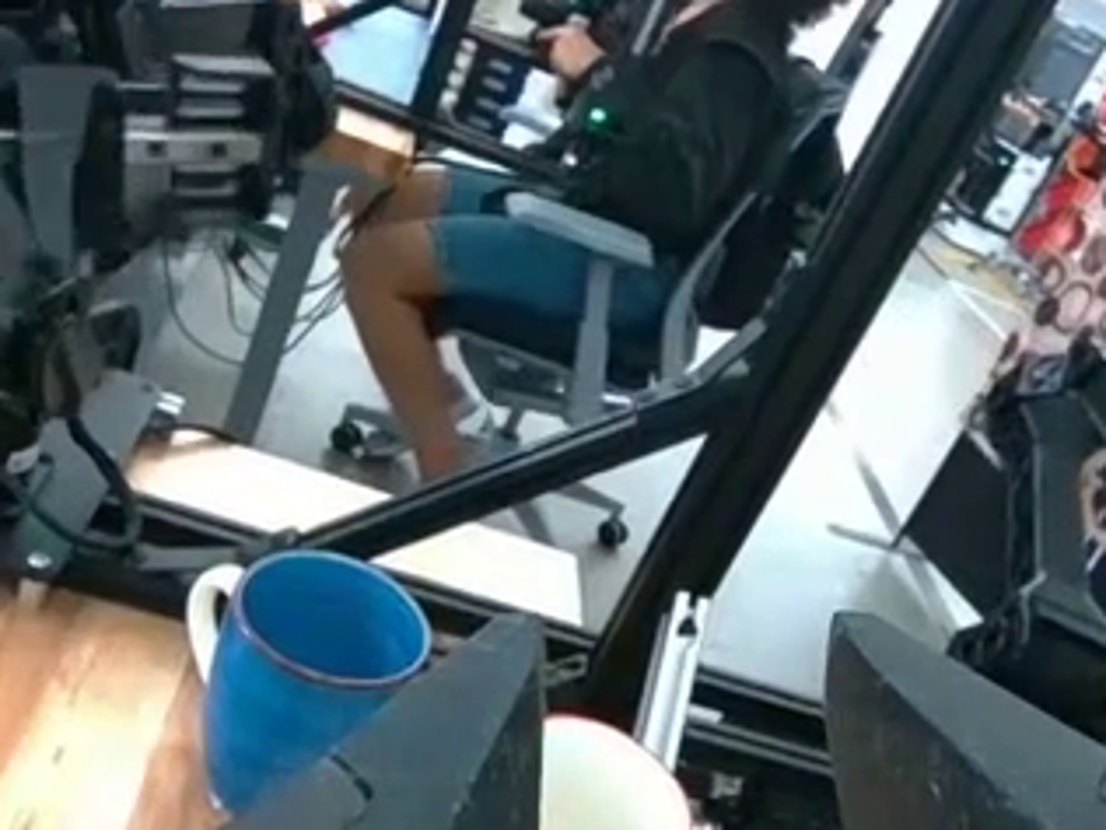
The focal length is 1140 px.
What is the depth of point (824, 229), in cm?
52.6
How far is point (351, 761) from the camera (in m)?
0.07
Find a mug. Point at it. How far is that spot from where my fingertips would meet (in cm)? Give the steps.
Where the fingertips would meet: pixel (704, 667), depth ≈ 11.0 cm
Mug: pixel (323, 639), depth ≈ 50.6 cm
Forward = object depth − fingertip depth = 50.6 − 11.0 = 39.6 cm
Right of the fingertips ≈ -13.3 cm
Down from the fingertips ≈ 5.7 cm
Straight-line distance = √(forward² + right² + down²) = √(39.6² + (-13.3)² + 5.7²) = 42.2 cm
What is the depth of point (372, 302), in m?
1.91
